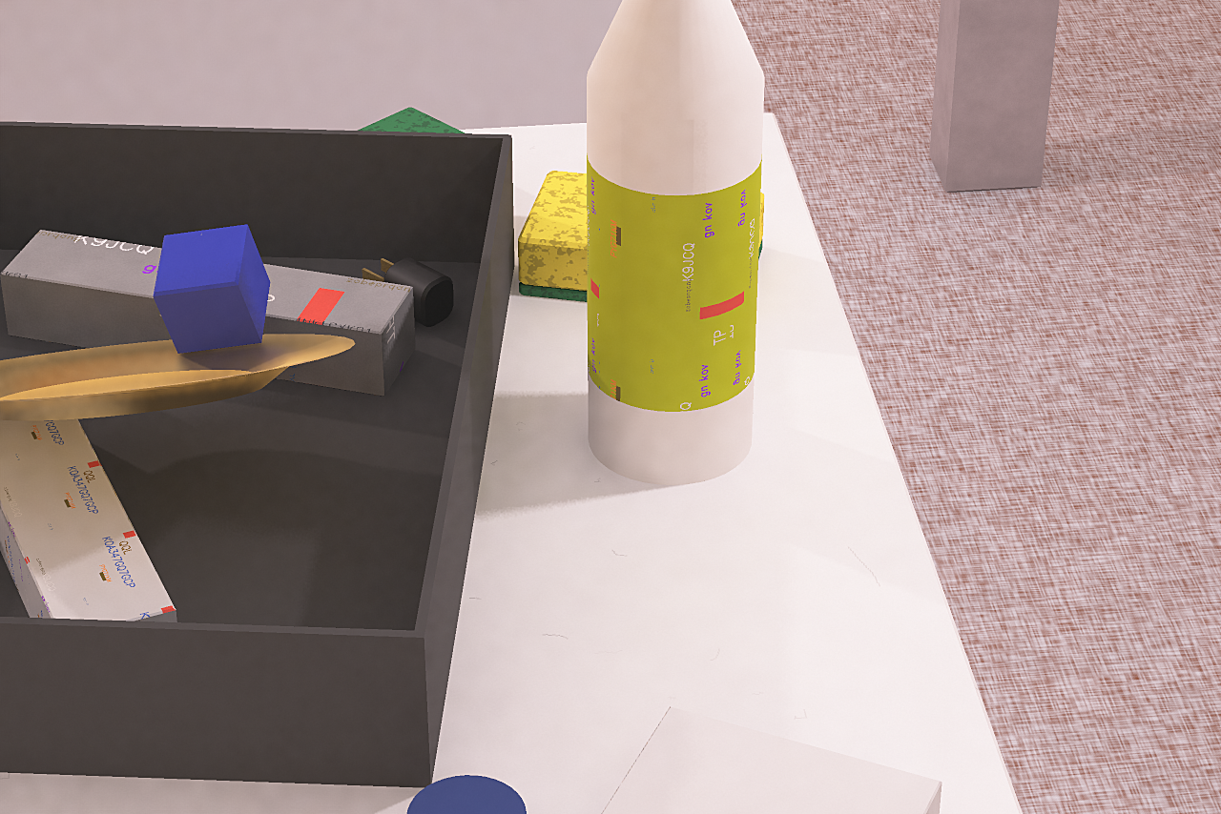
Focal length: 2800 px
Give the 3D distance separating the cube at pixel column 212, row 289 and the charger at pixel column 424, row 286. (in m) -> 0.15
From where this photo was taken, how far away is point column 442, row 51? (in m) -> 1.80
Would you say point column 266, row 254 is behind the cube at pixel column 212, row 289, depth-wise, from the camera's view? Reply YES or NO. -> YES
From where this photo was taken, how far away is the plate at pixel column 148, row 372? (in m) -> 1.26
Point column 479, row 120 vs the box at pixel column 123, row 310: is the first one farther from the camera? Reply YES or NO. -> YES
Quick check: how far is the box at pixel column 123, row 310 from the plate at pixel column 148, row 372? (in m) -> 0.09
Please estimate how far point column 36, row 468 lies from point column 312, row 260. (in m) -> 0.26
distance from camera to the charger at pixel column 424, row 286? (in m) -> 1.36
